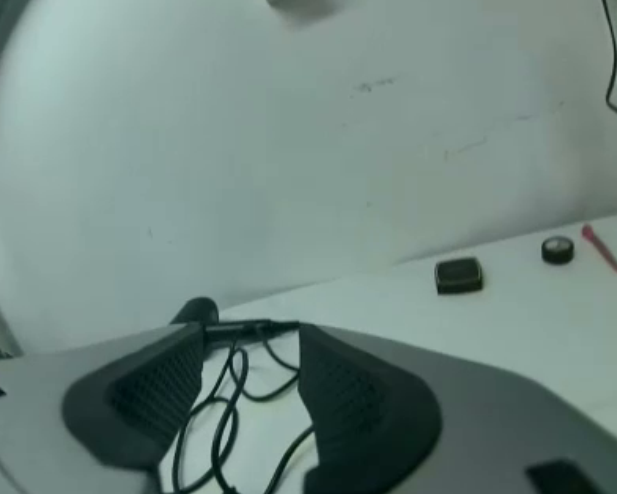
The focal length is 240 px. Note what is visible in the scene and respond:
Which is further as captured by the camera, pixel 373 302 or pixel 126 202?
pixel 126 202

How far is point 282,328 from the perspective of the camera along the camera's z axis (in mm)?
365

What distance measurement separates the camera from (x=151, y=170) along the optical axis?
0.447 m

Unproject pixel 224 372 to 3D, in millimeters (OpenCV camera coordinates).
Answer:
(-109, 181, 311)

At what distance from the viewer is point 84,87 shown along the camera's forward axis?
0.372m

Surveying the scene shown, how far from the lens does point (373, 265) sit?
1.528ft

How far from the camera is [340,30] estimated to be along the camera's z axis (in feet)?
1.049

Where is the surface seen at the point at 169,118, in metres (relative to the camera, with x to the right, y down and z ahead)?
(-0.290, -0.273, 0.399)

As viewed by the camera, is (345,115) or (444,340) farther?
(345,115)

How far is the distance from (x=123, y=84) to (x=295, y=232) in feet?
1.802

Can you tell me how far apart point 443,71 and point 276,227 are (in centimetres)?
41.5

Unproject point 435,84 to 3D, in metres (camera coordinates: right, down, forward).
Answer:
(0.232, -0.261, 0.344)

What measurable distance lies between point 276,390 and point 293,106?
0.432 meters

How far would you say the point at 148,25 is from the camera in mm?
313

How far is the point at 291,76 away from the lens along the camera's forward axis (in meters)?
0.356

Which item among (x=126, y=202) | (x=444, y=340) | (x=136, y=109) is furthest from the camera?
(x=126, y=202)

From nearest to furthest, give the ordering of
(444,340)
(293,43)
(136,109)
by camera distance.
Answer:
(444,340) < (293,43) < (136,109)

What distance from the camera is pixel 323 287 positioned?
1.550ft

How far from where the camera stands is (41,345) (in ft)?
3.388

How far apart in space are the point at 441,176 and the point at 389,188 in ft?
0.311

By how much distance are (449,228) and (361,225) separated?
16.3cm

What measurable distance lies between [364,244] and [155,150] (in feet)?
1.611

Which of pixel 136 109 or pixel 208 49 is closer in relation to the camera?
pixel 208 49
